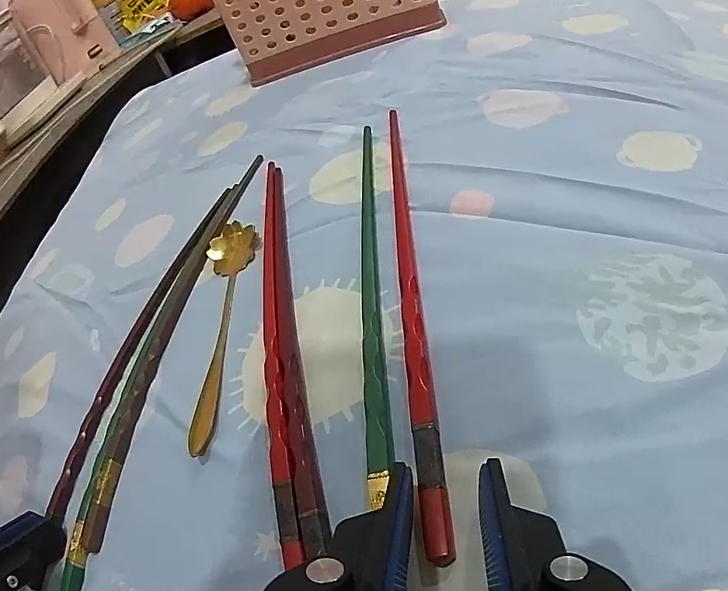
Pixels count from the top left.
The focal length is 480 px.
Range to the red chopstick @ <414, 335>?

6.2 in.

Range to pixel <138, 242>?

11.5 in.

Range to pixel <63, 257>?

13.5 in.

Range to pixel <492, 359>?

5.7 in.

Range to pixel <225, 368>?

7.3 in.

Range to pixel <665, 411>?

4.5 in.

